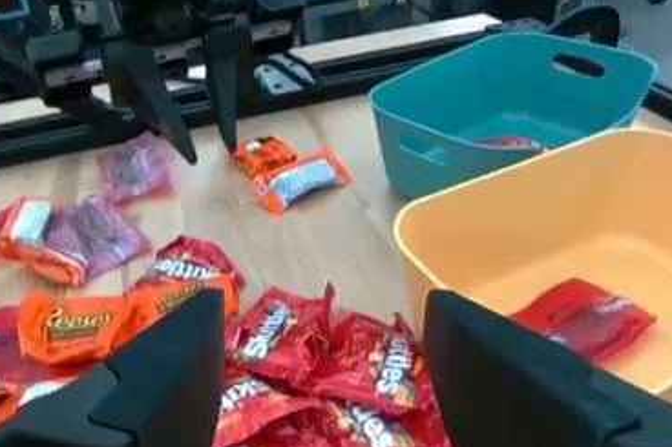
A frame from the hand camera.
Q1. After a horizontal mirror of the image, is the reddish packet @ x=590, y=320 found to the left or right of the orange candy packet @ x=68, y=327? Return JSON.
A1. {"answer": "left"}

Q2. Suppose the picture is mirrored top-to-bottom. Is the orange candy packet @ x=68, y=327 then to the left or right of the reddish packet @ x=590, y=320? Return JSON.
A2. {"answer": "left"}

